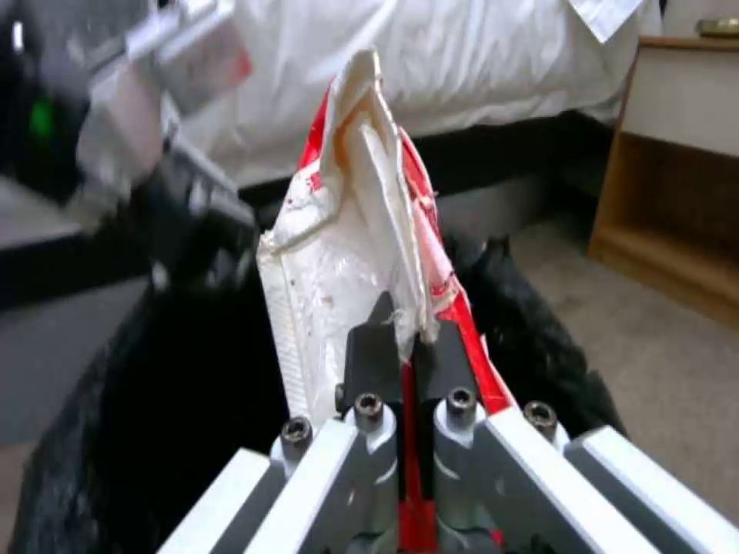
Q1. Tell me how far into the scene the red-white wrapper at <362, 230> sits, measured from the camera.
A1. Around 0.150 metres

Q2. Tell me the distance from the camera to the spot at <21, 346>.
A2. Around 0.503 metres

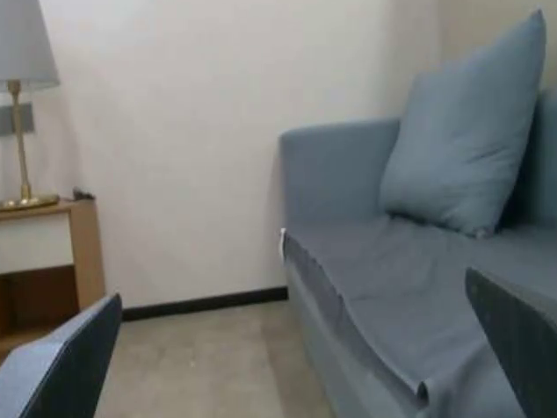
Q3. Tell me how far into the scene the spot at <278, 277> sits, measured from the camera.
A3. Around 2.004 metres

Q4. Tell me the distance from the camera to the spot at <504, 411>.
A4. Around 0.451 metres

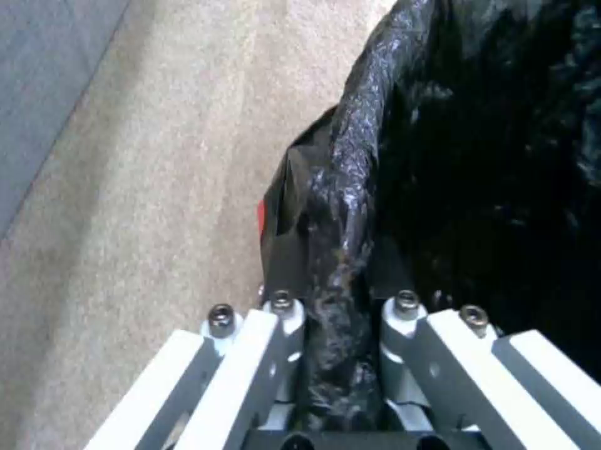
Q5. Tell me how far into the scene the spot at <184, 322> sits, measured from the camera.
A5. Around 0.327 metres

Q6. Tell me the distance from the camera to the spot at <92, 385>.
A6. Around 0.300 metres

